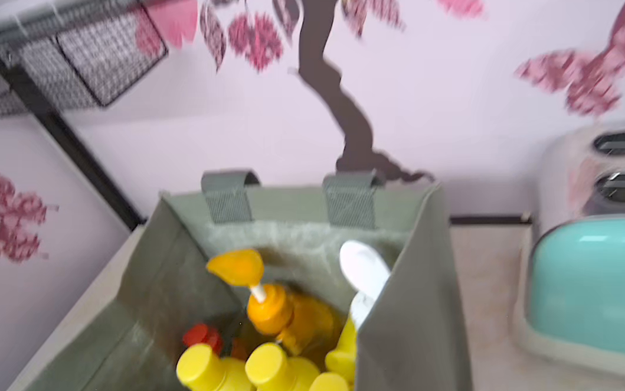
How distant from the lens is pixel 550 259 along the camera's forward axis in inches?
13.75

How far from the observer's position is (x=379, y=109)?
602 millimetres

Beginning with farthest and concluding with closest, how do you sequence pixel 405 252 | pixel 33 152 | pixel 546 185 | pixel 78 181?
pixel 78 181 > pixel 33 152 > pixel 546 185 > pixel 405 252

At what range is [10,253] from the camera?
785 millimetres

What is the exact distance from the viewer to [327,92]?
0.62m

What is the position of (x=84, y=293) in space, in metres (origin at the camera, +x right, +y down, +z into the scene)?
(-0.497, 0.204, 0.901)

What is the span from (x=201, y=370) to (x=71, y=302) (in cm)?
71.7

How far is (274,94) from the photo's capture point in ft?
2.12

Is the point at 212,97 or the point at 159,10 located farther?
the point at 212,97

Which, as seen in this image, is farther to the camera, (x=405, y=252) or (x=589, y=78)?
(x=589, y=78)

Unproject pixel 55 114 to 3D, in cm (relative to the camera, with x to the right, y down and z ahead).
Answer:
(-50.1, -14.4, 84.1)

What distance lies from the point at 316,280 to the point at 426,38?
0.35 meters

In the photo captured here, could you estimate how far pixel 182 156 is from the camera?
793 mm

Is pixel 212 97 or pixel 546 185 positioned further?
pixel 212 97

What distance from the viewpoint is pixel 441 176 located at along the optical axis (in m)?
0.63

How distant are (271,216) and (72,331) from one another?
648 millimetres

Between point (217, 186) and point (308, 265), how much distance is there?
0.10 metres

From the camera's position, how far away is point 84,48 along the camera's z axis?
689mm

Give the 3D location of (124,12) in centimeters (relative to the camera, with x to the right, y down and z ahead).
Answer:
(-26.4, -24.0, 61.2)

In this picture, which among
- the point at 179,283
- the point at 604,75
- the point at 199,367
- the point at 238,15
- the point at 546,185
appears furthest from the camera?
the point at 238,15

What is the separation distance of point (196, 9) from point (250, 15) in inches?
3.33

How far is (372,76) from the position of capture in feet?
1.90
